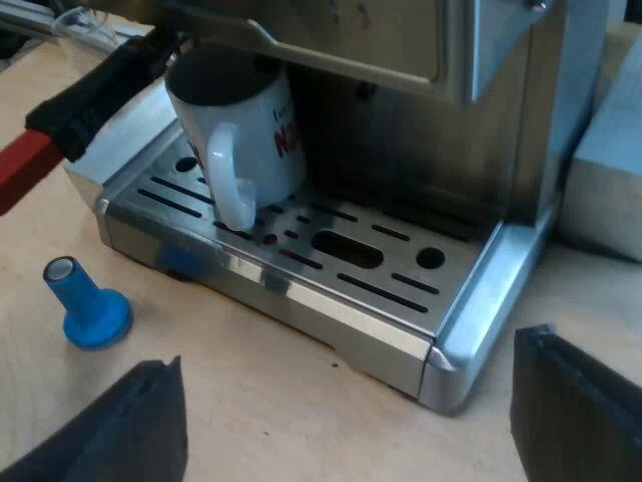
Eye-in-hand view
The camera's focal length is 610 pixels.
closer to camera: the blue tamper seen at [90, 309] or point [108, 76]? Point [108, 76].
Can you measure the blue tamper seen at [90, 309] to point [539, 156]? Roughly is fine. 33 cm.
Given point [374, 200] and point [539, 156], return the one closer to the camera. Point [539, 156].
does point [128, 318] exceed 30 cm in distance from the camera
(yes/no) Yes.
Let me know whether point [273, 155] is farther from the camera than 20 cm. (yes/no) Yes.
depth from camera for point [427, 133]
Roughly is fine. 41 cm.
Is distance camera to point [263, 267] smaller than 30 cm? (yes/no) No.
